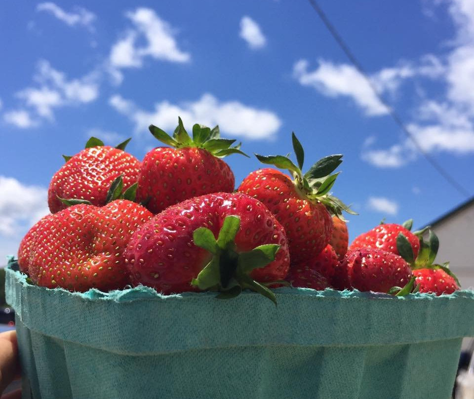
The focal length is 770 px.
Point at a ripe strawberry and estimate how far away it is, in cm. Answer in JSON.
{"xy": [198, 247], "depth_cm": 19.7}
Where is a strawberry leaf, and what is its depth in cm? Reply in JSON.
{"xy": [257, 258], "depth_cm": 19.1}
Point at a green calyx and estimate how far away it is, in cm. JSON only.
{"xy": [311, 178], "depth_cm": 24.7}
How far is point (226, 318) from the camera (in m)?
0.193
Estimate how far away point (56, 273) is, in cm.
22.3
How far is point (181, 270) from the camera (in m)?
0.198
